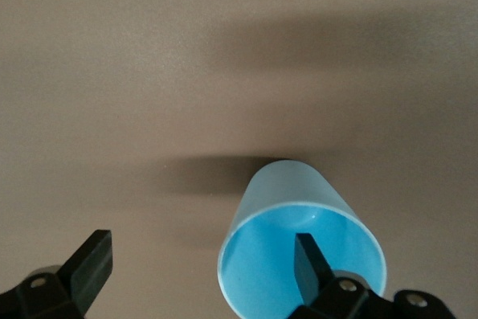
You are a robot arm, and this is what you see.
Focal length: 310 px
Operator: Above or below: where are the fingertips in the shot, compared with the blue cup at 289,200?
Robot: Below
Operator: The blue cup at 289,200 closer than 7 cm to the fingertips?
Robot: Yes
